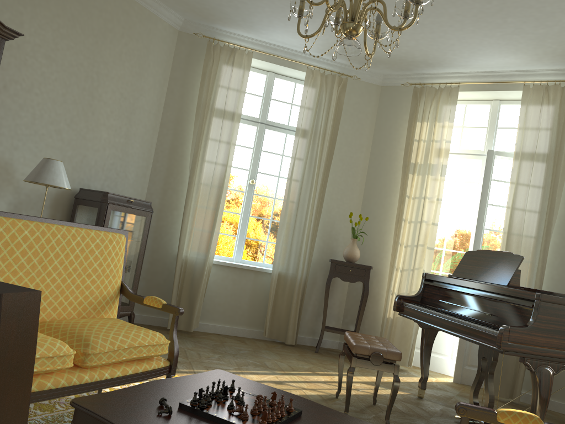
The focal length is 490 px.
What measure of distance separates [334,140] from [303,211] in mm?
975

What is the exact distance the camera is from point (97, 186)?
5.15 m

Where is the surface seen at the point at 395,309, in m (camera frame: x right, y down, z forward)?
(1.06, 0.91, 4.56)

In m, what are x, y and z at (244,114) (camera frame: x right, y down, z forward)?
(-0.49, -1.27, 6.37)

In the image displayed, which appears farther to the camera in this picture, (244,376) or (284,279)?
(284,279)

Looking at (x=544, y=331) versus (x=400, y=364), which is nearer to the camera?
(x=544, y=331)

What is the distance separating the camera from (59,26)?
4.58 m

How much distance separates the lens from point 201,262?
561 cm

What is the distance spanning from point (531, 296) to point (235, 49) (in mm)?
4191

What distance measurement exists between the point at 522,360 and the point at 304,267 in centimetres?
303

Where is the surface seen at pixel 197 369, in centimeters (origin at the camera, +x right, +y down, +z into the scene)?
(-73, 135, 420)

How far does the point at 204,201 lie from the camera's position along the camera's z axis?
5.73m

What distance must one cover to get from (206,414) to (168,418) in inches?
5.5

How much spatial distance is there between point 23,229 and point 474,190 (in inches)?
201

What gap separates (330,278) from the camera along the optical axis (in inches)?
230

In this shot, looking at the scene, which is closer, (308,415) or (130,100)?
(308,415)

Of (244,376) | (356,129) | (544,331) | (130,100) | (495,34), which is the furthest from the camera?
(356,129)

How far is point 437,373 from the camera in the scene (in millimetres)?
5845

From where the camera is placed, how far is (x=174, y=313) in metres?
2.89

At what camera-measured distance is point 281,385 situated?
165 inches

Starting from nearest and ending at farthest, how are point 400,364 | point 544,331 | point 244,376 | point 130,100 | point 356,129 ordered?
point 544,331 < point 244,376 < point 130,100 < point 400,364 < point 356,129

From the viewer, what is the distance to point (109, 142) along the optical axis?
521cm

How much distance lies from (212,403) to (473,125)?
17.5 ft
